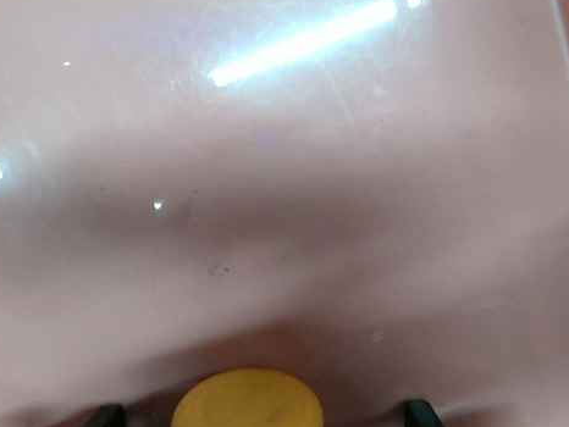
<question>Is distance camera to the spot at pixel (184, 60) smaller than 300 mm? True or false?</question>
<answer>True.</answer>
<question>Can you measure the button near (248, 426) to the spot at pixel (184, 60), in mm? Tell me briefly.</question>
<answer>Roughly 97 mm.</answer>
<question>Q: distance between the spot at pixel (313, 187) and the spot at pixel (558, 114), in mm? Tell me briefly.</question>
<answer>Close to 67 mm.</answer>
